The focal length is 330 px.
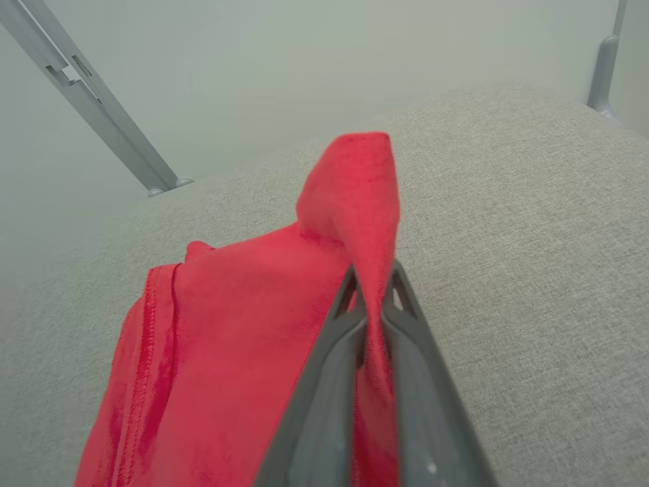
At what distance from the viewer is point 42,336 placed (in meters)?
0.297

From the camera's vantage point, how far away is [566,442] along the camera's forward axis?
0.448 ft

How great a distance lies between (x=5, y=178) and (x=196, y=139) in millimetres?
384

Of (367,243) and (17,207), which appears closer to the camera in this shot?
(367,243)

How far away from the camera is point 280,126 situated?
26.54 inches

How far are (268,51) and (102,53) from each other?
10.58 inches

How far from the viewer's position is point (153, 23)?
1.791 feet

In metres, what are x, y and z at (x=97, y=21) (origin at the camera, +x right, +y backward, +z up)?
(-0.352, -0.540, 0.345)

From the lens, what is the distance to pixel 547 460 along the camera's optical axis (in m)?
0.135

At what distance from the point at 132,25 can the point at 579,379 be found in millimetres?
713

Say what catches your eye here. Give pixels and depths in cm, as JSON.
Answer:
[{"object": "red cloth", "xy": [362, 202], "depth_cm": 9.6}]

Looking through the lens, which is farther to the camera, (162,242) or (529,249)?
(162,242)

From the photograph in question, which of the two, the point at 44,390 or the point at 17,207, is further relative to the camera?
the point at 17,207

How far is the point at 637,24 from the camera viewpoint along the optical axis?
56.1 centimetres

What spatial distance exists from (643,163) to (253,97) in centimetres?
59.3

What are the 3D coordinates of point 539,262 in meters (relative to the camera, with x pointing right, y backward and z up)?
(0.136, -0.197, -0.012)

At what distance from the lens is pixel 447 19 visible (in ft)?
1.848

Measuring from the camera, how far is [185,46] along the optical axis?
570 mm
